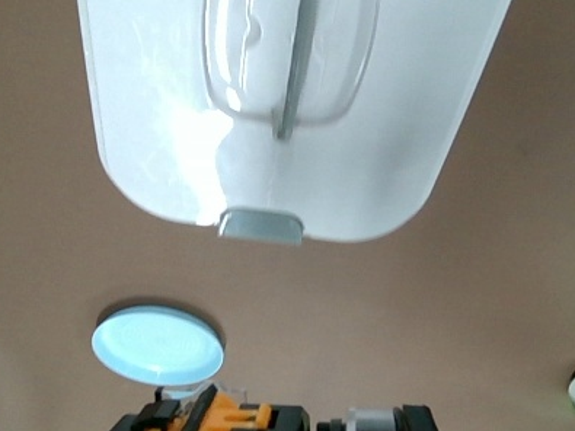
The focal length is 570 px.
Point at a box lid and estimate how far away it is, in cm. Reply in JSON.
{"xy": [147, 47], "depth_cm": 33.0}
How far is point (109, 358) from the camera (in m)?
0.831
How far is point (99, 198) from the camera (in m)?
0.626
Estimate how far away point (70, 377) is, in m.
0.897
